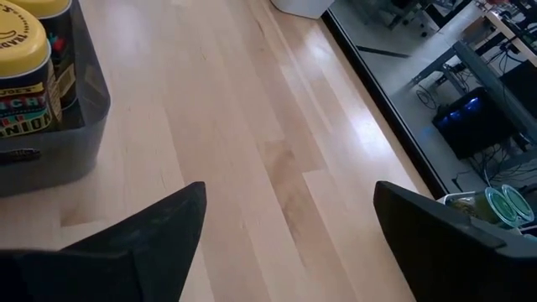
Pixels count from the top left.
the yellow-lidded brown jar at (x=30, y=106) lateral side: Left
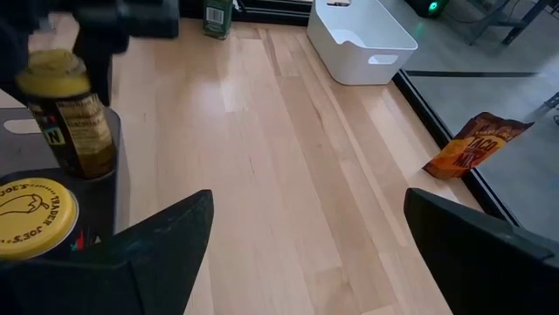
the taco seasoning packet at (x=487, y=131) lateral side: Right
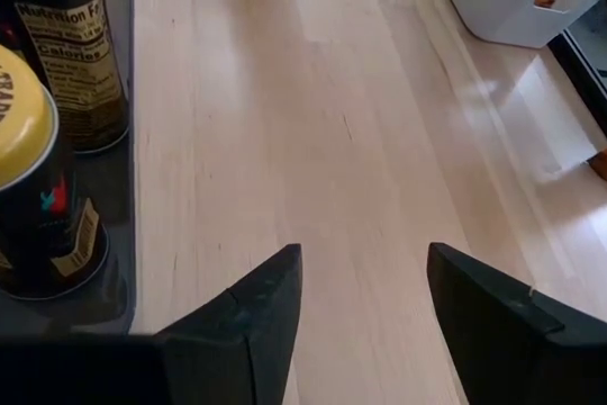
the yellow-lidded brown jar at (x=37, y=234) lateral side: Left
